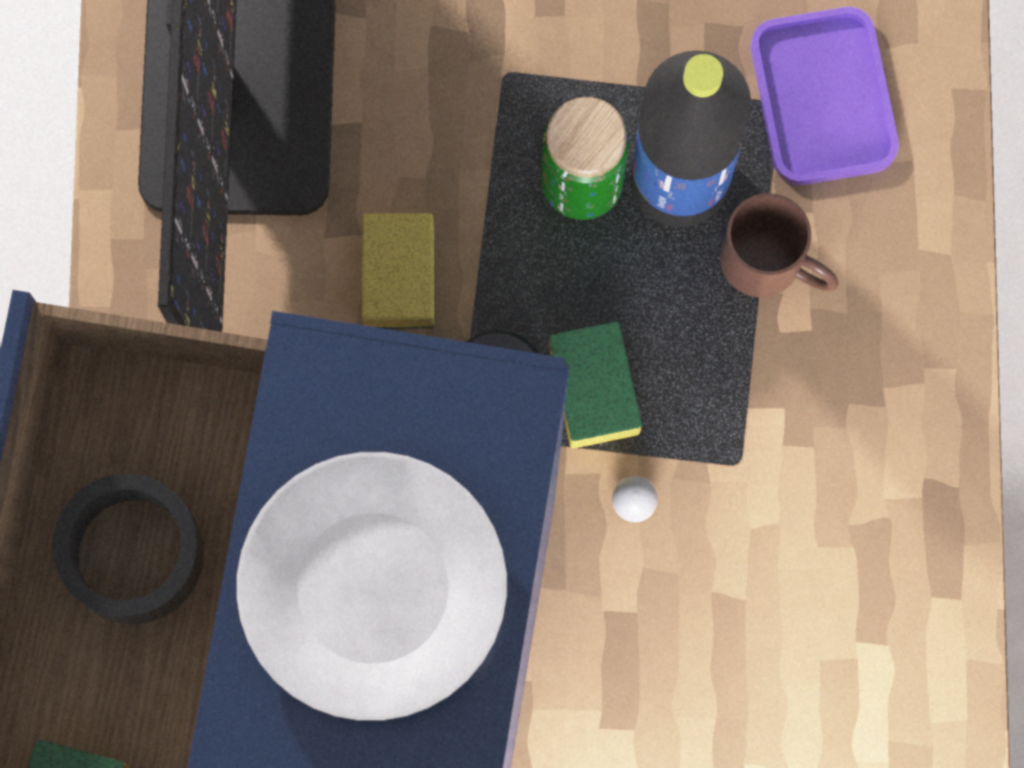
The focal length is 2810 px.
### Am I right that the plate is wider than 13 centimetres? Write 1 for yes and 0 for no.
1

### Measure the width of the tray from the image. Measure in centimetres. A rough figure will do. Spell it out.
Eleven centimetres.

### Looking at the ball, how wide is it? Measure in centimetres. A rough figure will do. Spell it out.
Four centimetres.

